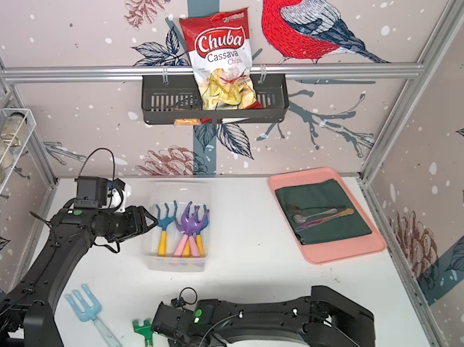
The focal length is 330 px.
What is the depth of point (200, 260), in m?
0.958
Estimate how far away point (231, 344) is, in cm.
59.3
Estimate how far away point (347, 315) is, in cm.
49.2
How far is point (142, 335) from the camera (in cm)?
85.7
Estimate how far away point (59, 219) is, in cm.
60.7
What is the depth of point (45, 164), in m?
1.199
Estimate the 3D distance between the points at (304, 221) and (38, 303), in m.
0.865
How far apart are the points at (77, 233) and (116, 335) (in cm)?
41.1
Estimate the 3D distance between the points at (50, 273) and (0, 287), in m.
0.595
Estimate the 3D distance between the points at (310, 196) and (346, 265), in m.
0.268
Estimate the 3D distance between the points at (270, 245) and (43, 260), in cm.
70.4
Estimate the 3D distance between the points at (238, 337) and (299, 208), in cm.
66.7
